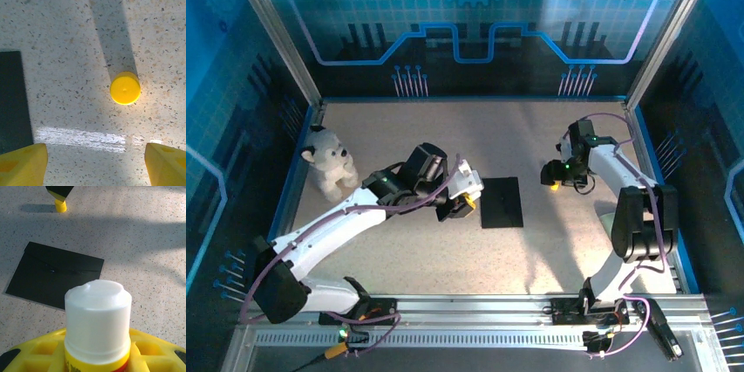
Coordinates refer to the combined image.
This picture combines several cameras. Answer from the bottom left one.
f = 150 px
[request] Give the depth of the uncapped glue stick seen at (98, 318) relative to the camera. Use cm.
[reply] Maybe 4.9 cm.
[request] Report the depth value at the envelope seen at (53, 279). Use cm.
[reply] Close to 31.3 cm.
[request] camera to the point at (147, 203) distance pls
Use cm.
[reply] Somewhere near 38.7 cm.
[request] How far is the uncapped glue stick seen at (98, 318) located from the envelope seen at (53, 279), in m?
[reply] Somewhere around 0.277 m.
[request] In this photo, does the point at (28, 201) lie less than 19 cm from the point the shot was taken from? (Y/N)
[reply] N.
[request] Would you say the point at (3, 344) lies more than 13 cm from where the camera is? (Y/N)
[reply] Y.
